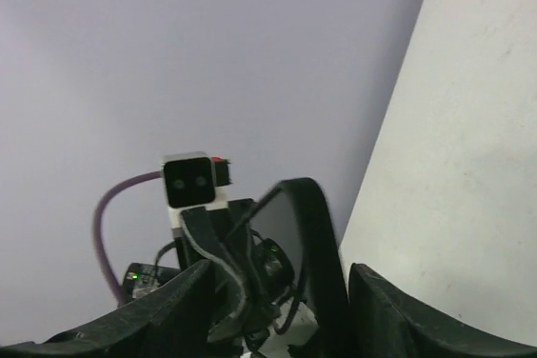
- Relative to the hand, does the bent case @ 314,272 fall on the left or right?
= right
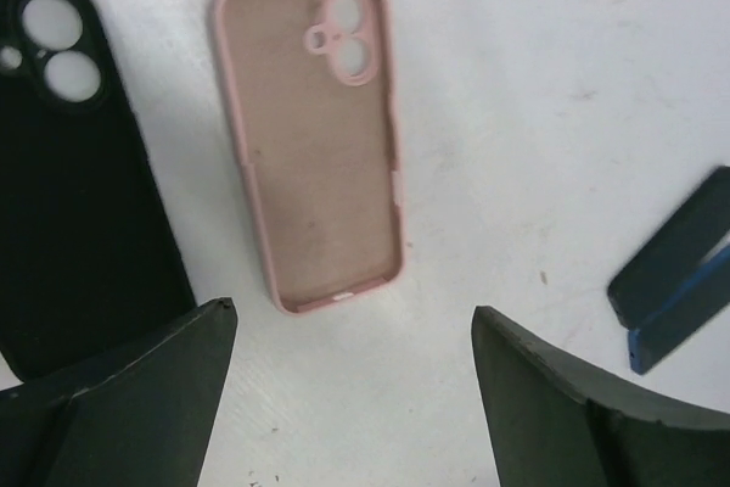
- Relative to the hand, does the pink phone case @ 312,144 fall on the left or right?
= left
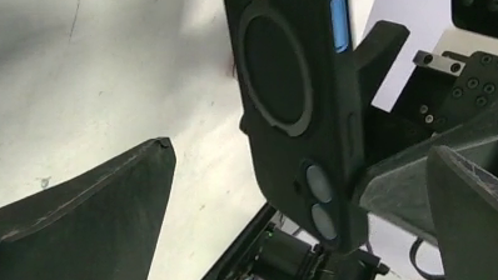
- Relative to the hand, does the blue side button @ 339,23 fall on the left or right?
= right
